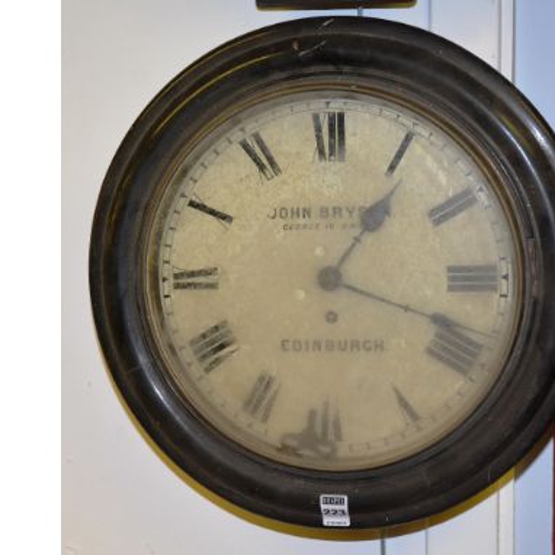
### what depth is the clock case rim at
Around 932 mm.

### What distance separates the round clock case from the camera?
Around 967 mm.

### I want to know how far pixel (x=443, y=445) is from the camera.
Around 945 mm.

### What's the depth of the minute hand seen at (x=411, y=310) in this frame?
Around 963 mm.

### what is distance of pixel (x=397, y=313) to the camera
Around 965 mm.

### How far do you reckon the minute hand seen at (x=411, y=310) is from the clock case rim seen at (x=548, y=266)?
Around 117 mm.

### how far away is the cream enamel dial seen at (x=331, y=279) from the camera in this shot
Around 973 mm.

